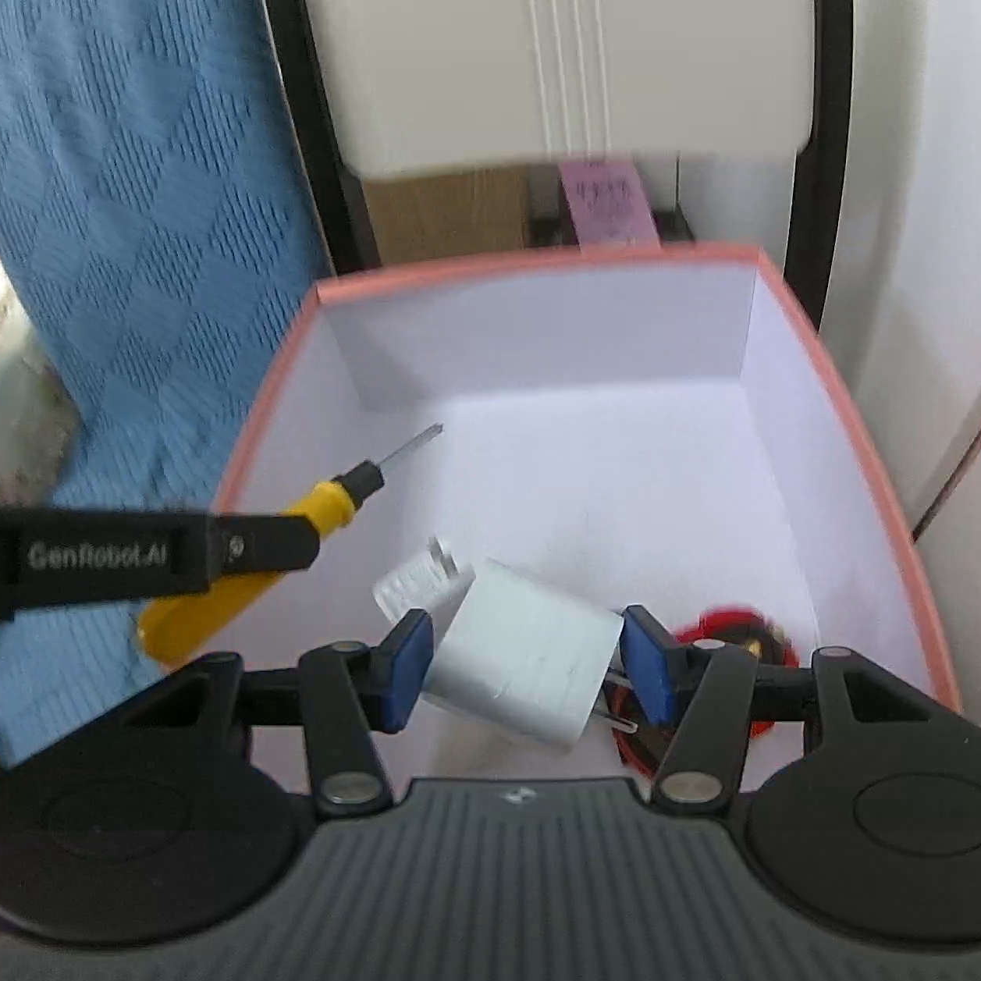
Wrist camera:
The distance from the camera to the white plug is 12.7 cm.
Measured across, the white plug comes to 3.8 cm.
